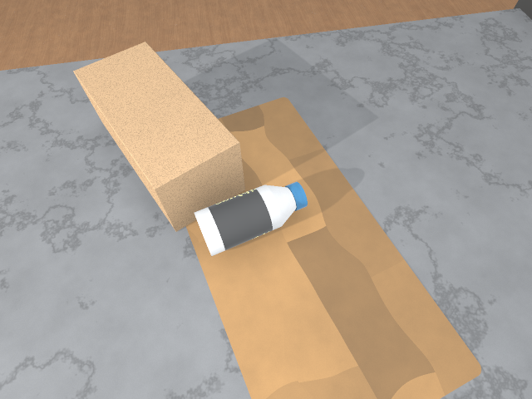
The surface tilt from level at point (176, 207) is 90°.
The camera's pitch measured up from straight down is 32°.
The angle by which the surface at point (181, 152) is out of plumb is 90°.
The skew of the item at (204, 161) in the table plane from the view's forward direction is 35°.
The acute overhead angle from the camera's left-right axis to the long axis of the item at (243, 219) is 25°.
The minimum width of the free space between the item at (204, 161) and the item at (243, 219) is 0.010m.
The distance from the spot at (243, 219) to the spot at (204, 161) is 0.069m.
